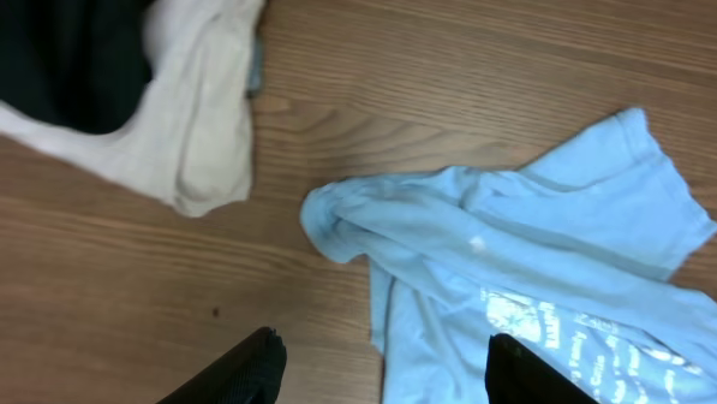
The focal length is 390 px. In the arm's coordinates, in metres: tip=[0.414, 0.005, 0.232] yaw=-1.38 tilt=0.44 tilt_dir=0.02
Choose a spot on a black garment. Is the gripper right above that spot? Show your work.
Black garment: at (76, 76)
Spot straight below the gripper: (363, 247)
Gap right in the picture ≈ -0.165 m
Gap up in the picture ≈ 0.105 m
Picture right, in the arm's axes = (cos(yaw), sin(yaw)) = (cos(-1.38), sin(-1.38)) = (0.190, -0.982)
Picture up, in the arm's axes = (-sin(yaw), cos(yaw)) = (0.982, 0.190)
Move = gap right * picture right + gap up * picture up = -0.165 * (0.190, -0.982) + 0.105 * (0.982, 0.190) = (0.072, 0.182) m
Goal = tip + move = (0.414, 0.005) + (0.072, 0.182) = (0.486, 0.187) m
Distance to move = sqrt(0.072^2 + 0.182^2) = 0.196 m
Lined up (within 0.02 m)? 0.196 >= 0.02, so no
